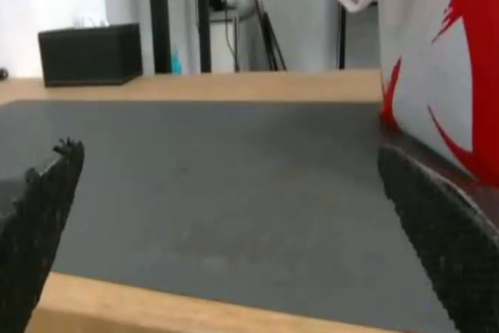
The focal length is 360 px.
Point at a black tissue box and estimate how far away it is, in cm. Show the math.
Position in the image: (79, 55)
Edges: (41, 60), (141, 53)
Size in pixels = sqrt((141 - 41)^2 + (60 - 53)^2) = 100 px
True size ≈ 22.6 cm
Depth = focal length * true size / size in pixels = 360 * 22.6 / 100 = 81.4 cm
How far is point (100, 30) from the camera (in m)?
0.778
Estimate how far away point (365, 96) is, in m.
0.574
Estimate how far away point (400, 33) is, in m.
0.315
